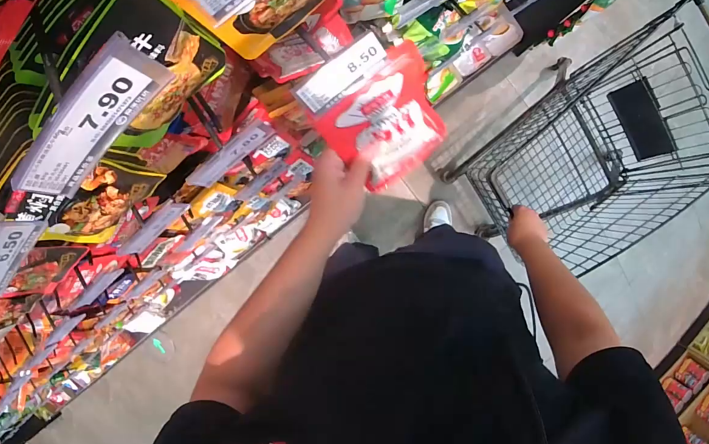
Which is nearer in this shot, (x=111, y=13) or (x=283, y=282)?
(x=111, y=13)

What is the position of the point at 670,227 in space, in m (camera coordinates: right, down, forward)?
(1.435, 0.048, 1.235)

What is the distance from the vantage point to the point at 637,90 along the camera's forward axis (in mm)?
739

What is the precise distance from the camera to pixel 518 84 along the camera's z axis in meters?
1.391

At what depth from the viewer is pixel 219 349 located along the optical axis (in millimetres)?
406

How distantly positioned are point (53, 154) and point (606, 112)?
121.9cm

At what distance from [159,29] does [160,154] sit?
1.040 ft

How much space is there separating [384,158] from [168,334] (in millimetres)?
1520

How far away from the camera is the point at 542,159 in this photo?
0.976 meters

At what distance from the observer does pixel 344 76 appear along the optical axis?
352 mm

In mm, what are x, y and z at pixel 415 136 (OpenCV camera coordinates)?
(77, -106, 453)

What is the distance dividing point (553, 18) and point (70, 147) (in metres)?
1.350

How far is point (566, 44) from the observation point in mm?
1293

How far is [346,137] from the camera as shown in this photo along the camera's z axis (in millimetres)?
414

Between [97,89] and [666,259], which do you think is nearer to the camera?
[97,89]

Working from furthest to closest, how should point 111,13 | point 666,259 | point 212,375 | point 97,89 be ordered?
1. point 666,259
2. point 212,375
3. point 111,13
4. point 97,89

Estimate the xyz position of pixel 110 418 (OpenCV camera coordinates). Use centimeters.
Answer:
(-159.5, 133.5, 182.7)

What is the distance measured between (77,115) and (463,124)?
140.8cm

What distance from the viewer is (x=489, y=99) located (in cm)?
137.0

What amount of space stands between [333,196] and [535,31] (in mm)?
1172

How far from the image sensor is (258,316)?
41.4 cm

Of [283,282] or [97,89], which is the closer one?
[97,89]

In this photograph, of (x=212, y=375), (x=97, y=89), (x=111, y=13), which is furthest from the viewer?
(x=212, y=375)
